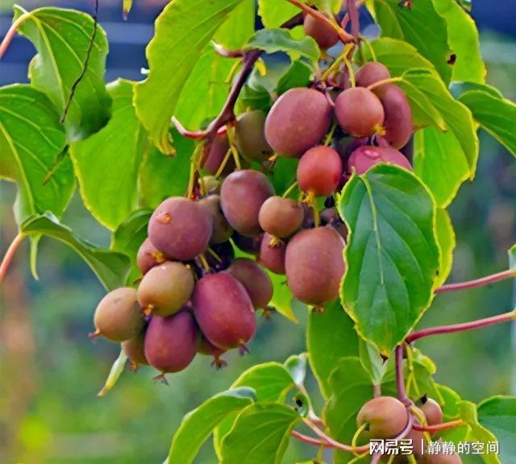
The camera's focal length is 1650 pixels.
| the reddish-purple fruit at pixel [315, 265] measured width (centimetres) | 2 |
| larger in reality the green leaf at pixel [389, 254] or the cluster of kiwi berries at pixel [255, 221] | cluster of kiwi berries |
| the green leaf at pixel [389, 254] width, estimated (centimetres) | 3 |
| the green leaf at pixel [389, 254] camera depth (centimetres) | 60 |
